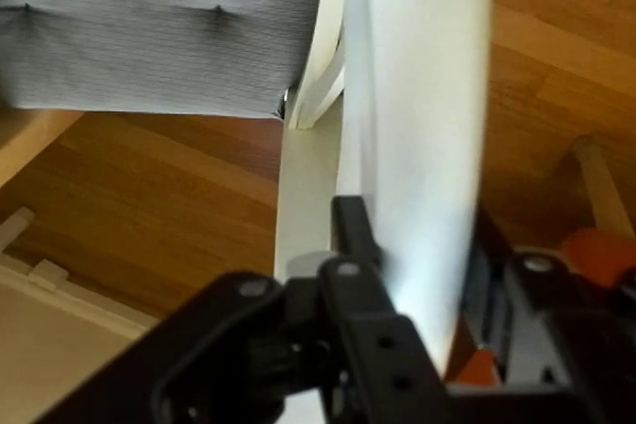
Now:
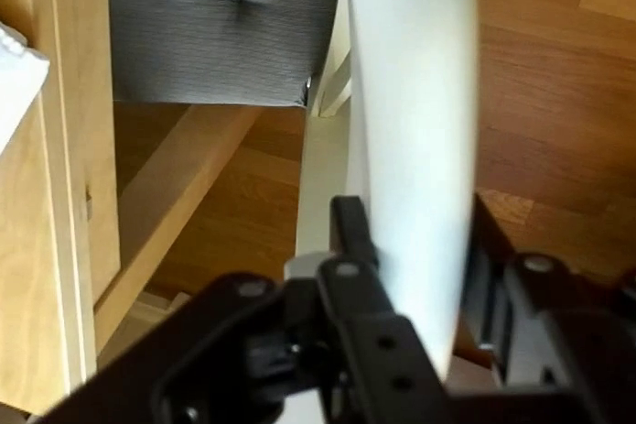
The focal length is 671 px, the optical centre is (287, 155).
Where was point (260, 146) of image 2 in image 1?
[135, 120]
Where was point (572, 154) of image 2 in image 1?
hidden
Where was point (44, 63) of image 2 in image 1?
out of view
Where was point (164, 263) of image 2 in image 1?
[29, 228]
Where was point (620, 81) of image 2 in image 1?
hidden
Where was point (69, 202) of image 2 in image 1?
out of view
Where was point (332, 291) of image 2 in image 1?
on the gripper
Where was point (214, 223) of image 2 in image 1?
[83, 193]
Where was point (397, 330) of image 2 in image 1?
on the gripper
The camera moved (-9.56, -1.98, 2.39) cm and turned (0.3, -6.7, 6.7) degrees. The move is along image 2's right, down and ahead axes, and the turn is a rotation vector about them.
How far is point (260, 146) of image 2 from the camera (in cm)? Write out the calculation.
In image 1: (135, 120)
Lens distortion: small
Without the rotation = (135, 120) rotated by (-0.3, 6.7, -6.7) degrees = (213, 137)
Parallax in x = 213 - 260 = -47 px
Pixels from centre = 213 - 287 = -74 px
Depth = (focal length × move right - pixels from centre × move ahead) / parallax = (671 × (-9.56) - (-74) × 2.39) / (-47) = (-6414.76 - (-176.86)) / (-47) = -6237.9 / (-47) = 132.7 cm
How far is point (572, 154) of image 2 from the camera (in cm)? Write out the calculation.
In image 1: hidden, so can't triangulate
Depth by eye ≈ 115.7 cm
